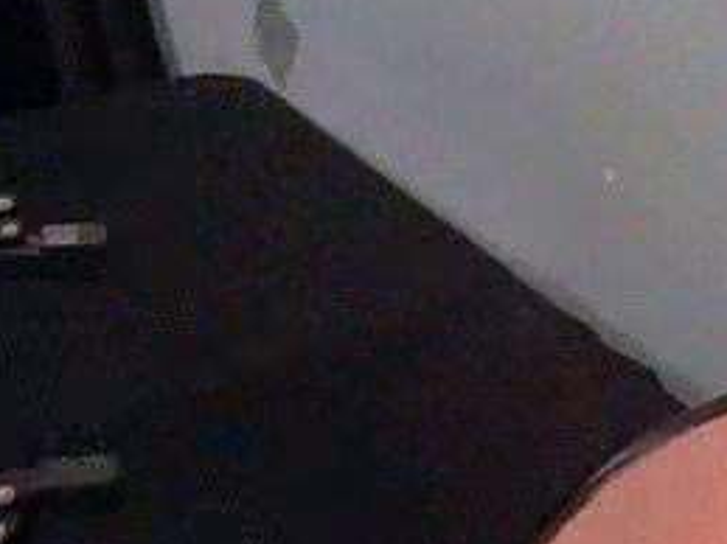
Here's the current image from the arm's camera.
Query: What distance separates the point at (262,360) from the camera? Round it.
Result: Close to 20 inches.
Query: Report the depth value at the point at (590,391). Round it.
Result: About 19 inches from the camera.
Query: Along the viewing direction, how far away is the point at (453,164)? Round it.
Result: It's roughly 24 inches from the lens.
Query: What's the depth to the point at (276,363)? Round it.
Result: I'd say 20 inches.
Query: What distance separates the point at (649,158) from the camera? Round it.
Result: Depth: 18 inches.
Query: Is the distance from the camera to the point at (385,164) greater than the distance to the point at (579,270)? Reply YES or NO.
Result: YES
